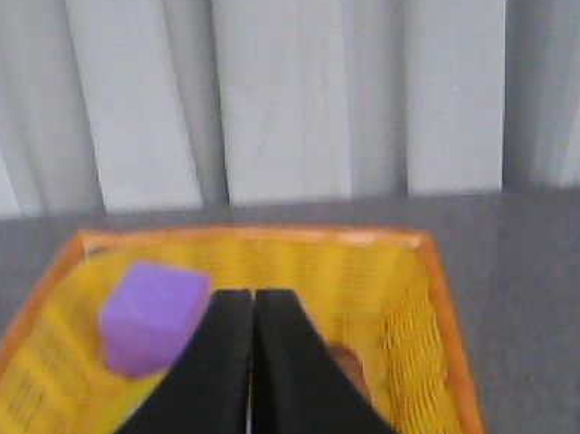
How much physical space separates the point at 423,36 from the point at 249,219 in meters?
0.24

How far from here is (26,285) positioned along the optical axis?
2.194 ft

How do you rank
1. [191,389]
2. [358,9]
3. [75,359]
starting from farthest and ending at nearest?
[358,9]
[75,359]
[191,389]

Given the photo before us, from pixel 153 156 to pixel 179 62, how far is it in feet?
0.33

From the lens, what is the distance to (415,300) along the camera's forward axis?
0.55 metres

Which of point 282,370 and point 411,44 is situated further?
point 411,44

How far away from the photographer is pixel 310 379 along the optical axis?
86 millimetres

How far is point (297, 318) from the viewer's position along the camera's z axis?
0.10m

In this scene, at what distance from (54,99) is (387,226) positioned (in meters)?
0.35

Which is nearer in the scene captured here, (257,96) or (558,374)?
(558,374)

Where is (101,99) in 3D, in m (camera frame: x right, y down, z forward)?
(-0.182, -0.113, 0.700)

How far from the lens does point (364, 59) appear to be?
70.6 centimetres

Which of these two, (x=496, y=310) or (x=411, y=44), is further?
(x=411, y=44)

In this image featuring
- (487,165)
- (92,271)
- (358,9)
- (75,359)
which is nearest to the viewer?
(75,359)

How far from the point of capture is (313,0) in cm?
65.0

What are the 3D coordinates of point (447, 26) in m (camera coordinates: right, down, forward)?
(0.142, -0.173, 0.665)

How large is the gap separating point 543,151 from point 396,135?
0.15 meters

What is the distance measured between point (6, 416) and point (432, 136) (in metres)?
0.46

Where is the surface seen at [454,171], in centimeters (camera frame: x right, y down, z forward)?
(16.6, -4.7, 75.5)

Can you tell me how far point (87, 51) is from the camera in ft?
2.21

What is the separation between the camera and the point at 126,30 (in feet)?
2.16

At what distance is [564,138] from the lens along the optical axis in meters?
0.74

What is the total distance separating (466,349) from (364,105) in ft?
0.90
